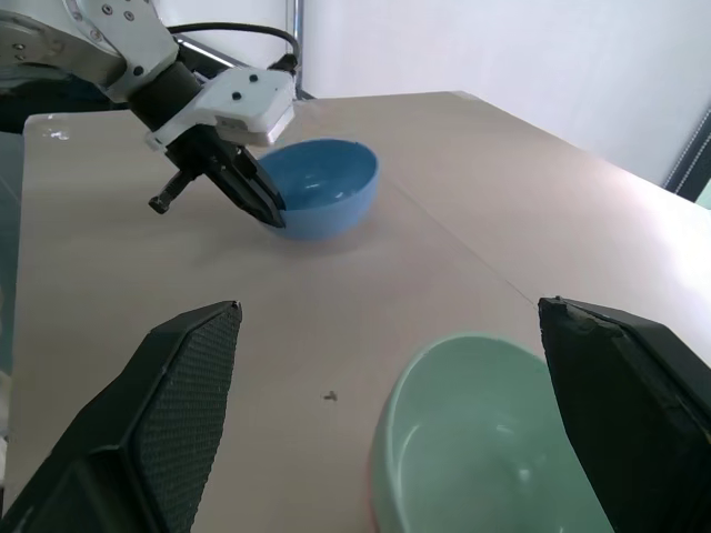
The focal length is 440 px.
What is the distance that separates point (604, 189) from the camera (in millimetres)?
579

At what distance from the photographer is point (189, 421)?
72mm

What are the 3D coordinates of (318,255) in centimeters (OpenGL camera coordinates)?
(-2.7, 0.9, -37.9)

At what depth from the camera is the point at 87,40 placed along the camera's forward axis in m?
0.25

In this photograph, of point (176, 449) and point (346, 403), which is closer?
point (176, 449)

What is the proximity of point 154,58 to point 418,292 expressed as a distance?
25.5cm

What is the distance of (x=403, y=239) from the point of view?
424mm

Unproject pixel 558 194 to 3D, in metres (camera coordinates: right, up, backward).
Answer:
(0.265, 0.091, -0.552)

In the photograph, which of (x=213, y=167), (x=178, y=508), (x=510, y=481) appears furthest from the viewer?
(x=213, y=167)

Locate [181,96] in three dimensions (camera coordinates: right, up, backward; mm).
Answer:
(-110, 112, -287)

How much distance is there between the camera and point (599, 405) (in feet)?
0.25

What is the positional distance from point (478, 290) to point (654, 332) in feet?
1.05

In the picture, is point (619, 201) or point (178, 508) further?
point (619, 201)

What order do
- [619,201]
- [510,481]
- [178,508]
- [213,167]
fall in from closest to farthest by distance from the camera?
[178,508] < [510,481] < [213,167] < [619,201]

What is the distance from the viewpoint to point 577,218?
511 mm

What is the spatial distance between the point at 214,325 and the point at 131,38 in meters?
0.26

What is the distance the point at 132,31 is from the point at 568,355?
0.30 metres

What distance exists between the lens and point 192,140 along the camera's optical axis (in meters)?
0.31

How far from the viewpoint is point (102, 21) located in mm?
253

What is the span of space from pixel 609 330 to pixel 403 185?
44.6 cm

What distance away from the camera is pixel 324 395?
0.888ft

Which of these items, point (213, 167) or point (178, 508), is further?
point (213, 167)

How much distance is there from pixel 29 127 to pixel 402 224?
47.0 cm
